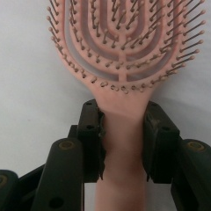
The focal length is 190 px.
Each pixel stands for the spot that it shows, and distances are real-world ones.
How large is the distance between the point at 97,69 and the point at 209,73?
72mm

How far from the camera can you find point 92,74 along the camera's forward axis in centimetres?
7.9

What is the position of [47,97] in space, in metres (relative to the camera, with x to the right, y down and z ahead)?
(-0.036, -0.005, 0.117)

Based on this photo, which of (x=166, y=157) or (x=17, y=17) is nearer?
(x=166, y=157)

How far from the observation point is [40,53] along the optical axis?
4.61 inches

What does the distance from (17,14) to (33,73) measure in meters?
0.039

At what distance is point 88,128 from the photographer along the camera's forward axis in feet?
0.225

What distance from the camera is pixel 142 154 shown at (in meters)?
0.083

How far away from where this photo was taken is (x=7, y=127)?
0.119 meters

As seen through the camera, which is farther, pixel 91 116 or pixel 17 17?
pixel 17 17

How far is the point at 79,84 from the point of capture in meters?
0.116

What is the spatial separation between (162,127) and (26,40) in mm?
98

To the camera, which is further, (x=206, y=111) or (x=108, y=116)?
(x=206, y=111)

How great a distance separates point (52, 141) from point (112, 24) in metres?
0.078

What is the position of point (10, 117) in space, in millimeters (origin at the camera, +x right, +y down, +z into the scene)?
(-60, 7, 119)

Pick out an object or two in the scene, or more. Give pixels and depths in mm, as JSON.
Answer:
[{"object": "pink plastic hairbrush", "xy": [125, 53], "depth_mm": 74}]

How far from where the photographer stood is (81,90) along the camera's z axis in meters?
0.116

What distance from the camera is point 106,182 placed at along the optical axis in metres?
0.083
